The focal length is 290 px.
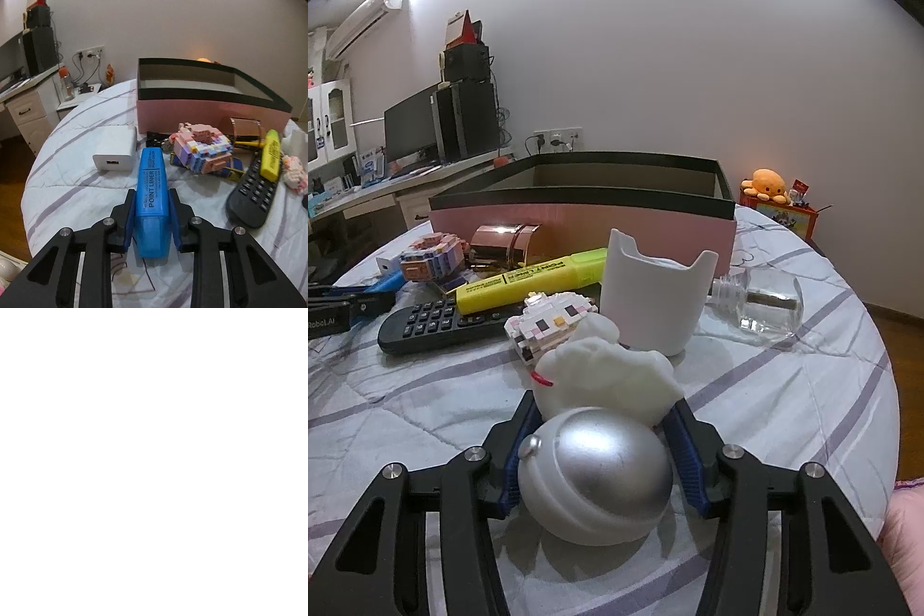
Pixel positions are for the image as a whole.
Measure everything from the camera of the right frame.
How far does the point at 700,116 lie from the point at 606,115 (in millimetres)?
417

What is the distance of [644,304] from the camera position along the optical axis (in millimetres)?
132

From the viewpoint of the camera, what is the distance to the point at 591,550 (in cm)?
7.0

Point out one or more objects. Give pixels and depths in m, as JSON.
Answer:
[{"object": "silver-domed toy", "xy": [595, 478], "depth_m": 0.070}]

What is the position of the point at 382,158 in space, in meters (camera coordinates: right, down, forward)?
(-1.580, -1.065, 1.329)

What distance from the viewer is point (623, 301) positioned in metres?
0.136

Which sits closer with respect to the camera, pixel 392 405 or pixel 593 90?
pixel 392 405

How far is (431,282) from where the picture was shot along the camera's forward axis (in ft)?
0.620

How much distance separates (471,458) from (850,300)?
272 mm

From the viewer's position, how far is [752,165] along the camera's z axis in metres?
1.113

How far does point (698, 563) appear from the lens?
0.063 m

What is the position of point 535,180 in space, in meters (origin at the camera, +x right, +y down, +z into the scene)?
(-0.125, -0.203, 0.421)

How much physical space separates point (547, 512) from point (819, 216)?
1.583m

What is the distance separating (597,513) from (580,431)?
25mm

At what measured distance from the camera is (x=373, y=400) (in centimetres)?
11.2

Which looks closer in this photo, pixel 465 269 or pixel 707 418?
pixel 707 418

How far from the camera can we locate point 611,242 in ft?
0.468

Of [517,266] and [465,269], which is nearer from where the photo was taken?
[517,266]
